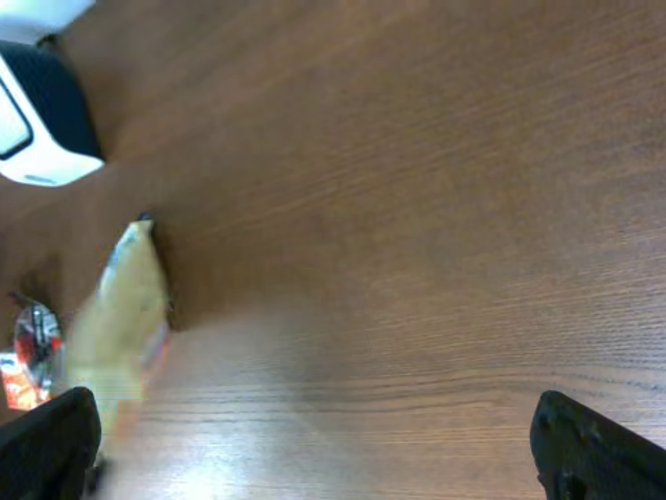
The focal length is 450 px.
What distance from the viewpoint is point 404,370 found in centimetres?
34.5

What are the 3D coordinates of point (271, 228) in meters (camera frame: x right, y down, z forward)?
(-0.052, -0.018, 0.375)

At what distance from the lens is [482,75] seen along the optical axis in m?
0.290

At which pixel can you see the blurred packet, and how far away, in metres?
[118,327], 0.421 metres

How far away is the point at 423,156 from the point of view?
0.313 m

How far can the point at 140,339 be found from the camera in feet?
1.404

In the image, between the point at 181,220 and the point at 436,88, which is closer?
the point at 436,88

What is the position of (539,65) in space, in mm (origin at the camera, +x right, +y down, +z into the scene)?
(125, -112, 276)

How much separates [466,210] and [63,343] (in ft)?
1.560

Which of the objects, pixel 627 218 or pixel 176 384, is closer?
pixel 627 218

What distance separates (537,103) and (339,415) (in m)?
0.276

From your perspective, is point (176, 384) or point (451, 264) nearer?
point (451, 264)

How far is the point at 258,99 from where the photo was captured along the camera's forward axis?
360 millimetres

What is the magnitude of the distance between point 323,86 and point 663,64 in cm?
20.7

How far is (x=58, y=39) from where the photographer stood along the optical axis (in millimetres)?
444

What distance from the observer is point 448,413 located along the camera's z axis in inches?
13.25

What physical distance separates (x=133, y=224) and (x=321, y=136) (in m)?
0.212

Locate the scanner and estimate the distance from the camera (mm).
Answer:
(20, 118), 381 mm

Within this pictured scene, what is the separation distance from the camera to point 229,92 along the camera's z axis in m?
0.370
